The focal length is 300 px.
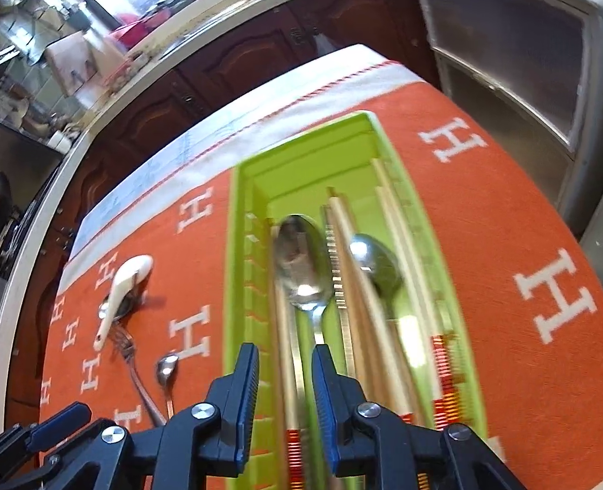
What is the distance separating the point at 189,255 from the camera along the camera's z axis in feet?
0.852

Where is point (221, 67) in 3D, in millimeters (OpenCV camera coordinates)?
(-216, -515, 725)

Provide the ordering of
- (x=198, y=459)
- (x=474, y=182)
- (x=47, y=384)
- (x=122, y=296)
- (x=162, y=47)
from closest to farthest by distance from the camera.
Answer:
(x=198, y=459) < (x=474, y=182) < (x=122, y=296) < (x=47, y=384) < (x=162, y=47)

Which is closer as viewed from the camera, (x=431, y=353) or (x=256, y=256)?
(x=431, y=353)

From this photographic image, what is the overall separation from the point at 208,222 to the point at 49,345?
1.164 feet

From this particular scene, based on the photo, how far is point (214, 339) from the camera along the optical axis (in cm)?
19.7

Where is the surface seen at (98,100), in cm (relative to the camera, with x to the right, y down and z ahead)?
(-76.6, -59.5, 86.5)

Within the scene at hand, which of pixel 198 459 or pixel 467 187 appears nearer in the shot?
pixel 198 459

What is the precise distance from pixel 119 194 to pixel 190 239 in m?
0.309

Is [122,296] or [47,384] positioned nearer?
[122,296]

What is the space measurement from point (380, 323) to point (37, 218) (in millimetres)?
713

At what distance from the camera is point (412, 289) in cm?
15.0

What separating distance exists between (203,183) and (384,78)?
0.236 meters

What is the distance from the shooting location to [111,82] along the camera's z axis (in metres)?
0.881

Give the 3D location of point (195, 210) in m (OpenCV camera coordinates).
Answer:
(-0.109, -0.038, 0.294)

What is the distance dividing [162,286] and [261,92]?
31.9 cm

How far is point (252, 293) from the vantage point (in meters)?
0.165

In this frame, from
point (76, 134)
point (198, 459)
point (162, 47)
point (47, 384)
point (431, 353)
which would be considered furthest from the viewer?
point (162, 47)

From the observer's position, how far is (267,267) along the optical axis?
189mm

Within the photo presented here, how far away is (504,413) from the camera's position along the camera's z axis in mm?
101

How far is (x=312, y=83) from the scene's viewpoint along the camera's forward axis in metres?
0.356

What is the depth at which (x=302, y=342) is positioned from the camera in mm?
163

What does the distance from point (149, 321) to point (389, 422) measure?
235 mm
